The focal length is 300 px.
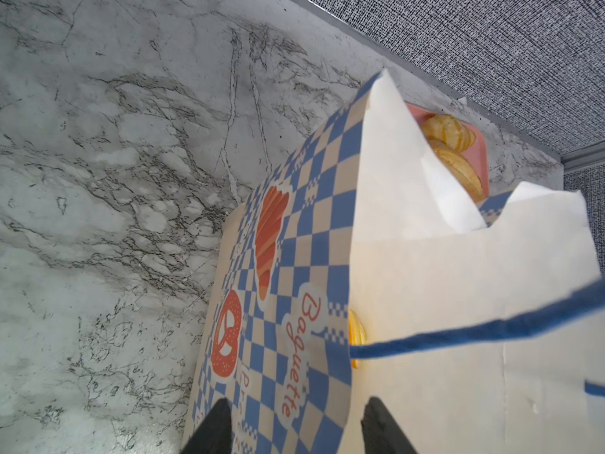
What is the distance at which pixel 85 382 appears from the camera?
0.26 metres

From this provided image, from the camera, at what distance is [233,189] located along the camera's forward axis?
0.35 m

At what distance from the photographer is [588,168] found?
2.333ft

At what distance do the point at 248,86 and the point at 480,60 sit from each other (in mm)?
403

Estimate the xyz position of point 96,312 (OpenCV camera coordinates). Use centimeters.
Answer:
(-20.1, 7.8, 27.6)

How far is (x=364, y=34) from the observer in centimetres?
49.2

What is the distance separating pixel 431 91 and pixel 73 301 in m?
0.59

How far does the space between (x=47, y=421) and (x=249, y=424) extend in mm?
246

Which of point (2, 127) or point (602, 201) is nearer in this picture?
point (2, 127)

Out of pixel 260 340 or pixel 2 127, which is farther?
pixel 2 127

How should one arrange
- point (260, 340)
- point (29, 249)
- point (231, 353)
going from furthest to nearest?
point (29, 249) > point (231, 353) > point (260, 340)

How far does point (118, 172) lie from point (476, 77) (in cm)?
59.4

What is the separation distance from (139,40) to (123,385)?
0.34 metres

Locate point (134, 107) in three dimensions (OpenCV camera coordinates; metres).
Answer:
(-0.181, -0.119, 0.318)

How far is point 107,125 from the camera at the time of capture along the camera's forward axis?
0.996 ft

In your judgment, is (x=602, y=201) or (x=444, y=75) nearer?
(x=444, y=75)

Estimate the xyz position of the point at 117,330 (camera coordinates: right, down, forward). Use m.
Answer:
(-0.185, 0.097, 0.281)

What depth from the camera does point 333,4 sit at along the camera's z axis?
462mm

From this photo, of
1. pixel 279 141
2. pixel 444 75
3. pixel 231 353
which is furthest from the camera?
pixel 444 75

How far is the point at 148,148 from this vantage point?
31.8cm

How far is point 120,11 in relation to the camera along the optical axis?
0.33 meters

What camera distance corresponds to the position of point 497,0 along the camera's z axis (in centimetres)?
43.6

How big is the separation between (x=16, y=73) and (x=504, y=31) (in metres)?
0.62
